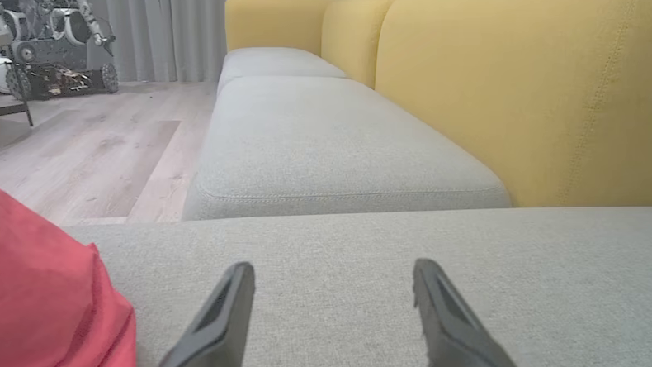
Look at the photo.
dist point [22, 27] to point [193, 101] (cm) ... 133.6
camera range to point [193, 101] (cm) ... 287.1
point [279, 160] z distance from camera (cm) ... 69.2
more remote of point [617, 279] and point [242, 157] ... point [242, 157]
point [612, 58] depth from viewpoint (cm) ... 59.3
